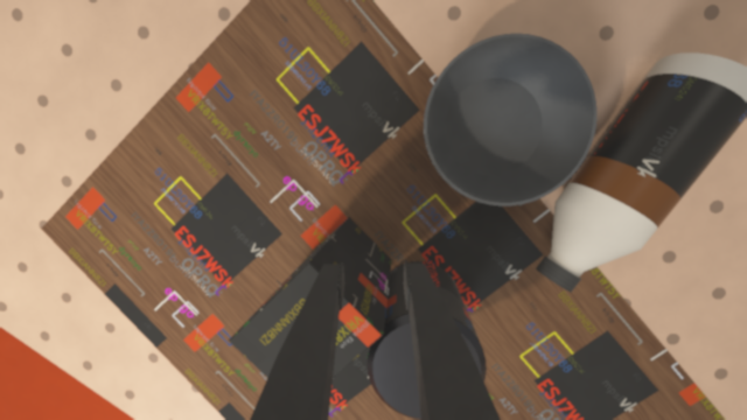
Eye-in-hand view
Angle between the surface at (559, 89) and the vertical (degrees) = 26
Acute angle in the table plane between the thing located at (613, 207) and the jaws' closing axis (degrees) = 58
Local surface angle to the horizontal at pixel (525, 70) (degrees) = 55
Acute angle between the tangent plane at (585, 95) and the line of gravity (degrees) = 6
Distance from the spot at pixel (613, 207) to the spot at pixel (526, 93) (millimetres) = 109
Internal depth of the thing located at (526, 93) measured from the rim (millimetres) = 43
